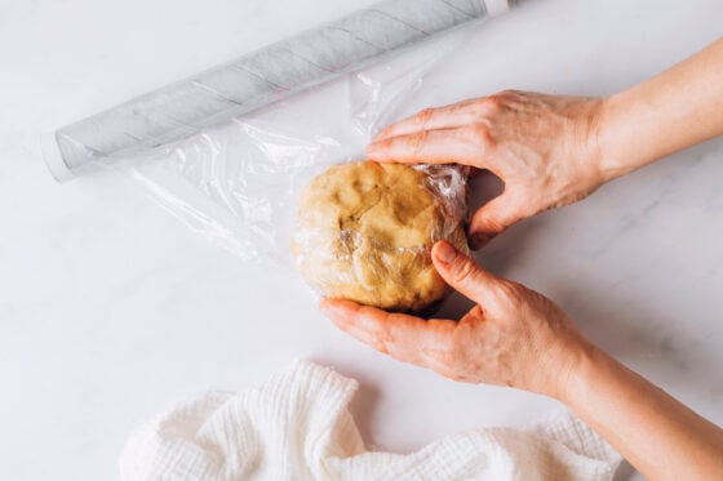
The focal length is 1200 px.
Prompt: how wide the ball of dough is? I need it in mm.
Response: approximately 108 mm

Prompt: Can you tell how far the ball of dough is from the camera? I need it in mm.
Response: approximately 754 mm

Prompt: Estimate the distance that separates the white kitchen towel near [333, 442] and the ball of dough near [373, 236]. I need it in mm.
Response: approximately 151 mm

